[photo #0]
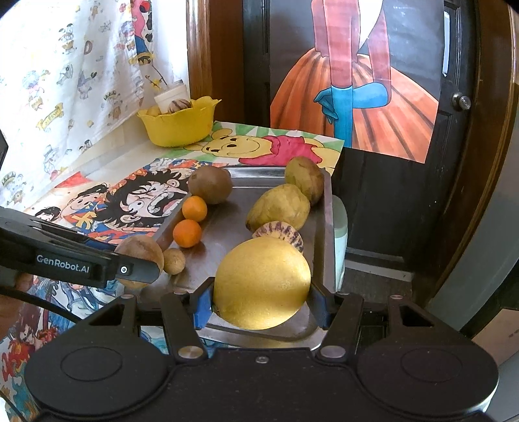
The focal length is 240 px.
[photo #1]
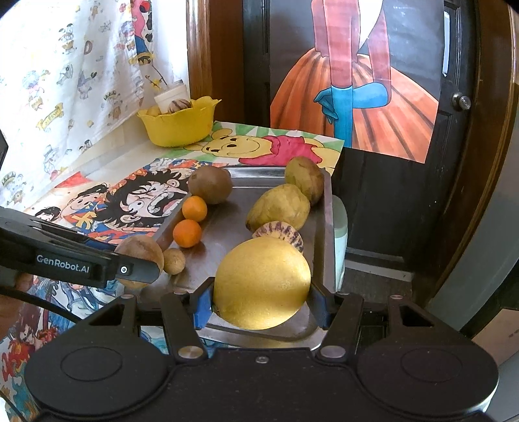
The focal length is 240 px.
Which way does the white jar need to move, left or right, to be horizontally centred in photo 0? right
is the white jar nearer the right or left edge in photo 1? left
